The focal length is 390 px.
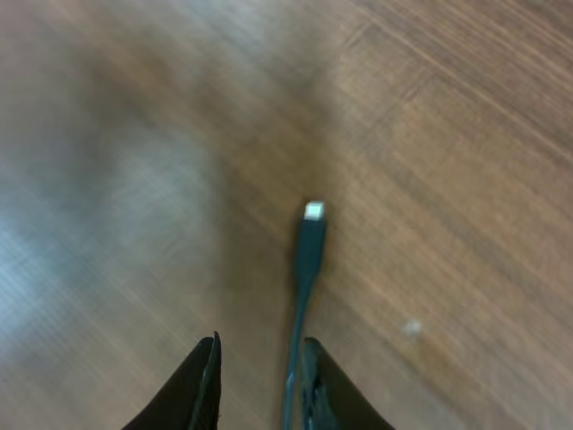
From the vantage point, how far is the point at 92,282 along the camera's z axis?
0.168 metres

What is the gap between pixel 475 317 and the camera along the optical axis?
0.165 metres

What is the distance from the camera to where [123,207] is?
0.567 ft

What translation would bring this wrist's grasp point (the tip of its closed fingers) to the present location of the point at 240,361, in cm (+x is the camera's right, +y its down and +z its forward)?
(-1.3, 2.8, 6.9)

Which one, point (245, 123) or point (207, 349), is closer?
point (207, 349)

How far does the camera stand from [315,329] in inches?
6.51

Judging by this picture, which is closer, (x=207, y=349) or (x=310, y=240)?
(x=207, y=349)

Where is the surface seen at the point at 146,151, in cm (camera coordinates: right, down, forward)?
(-6.5, -3.0, 17.6)

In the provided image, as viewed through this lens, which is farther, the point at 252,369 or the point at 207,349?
the point at 252,369

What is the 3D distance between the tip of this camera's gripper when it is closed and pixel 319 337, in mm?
75

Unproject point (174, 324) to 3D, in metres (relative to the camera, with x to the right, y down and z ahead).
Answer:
(-0.049, 0.048, 0.166)

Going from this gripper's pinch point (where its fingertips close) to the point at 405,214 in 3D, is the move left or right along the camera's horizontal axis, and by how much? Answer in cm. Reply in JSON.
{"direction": "right", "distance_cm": 5.8}

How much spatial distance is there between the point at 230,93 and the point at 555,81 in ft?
0.475

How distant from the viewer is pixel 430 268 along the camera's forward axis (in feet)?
0.551

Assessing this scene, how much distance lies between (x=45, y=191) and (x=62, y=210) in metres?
0.013

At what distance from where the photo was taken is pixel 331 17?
0.184 m

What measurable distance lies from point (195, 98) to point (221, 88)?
0.013m

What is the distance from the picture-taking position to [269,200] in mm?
172

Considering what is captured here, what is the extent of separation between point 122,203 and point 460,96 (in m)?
0.160

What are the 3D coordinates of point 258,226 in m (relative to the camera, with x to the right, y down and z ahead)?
(-0.013, 0.005, 0.171)

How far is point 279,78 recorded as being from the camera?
0.590ft

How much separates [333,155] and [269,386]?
0.103 m

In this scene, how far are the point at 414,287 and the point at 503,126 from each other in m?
0.081

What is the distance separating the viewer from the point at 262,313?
0.166m

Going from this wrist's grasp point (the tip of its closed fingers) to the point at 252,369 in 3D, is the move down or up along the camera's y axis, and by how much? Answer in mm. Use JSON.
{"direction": "down", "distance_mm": 31}
